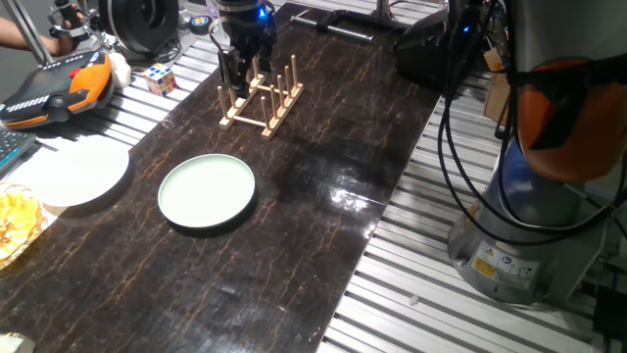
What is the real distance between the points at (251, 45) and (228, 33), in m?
0.041
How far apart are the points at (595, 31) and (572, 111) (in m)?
0.077
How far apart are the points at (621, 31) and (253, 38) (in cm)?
52.1
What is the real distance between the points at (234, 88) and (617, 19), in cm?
55.3
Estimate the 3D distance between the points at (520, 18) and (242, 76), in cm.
44.2
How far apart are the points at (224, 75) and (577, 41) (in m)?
0.509
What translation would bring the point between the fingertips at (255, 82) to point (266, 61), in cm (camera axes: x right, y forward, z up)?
2.1, 0.8, 4.2
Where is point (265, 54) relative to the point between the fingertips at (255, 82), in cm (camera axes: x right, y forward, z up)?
2.0, -0.3, 5.1
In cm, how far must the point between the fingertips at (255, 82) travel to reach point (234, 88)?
6.0
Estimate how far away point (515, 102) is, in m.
0.513
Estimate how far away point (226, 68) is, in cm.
72.9
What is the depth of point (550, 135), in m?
0.481
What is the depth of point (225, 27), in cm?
71.7
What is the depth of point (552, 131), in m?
0.478
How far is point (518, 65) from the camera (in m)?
0.496
